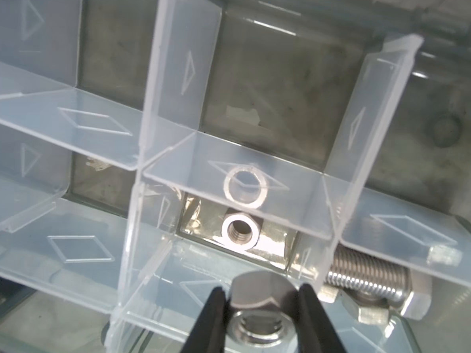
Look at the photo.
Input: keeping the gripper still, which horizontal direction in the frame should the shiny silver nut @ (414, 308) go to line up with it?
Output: left
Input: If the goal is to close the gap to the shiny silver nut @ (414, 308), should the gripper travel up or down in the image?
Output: down
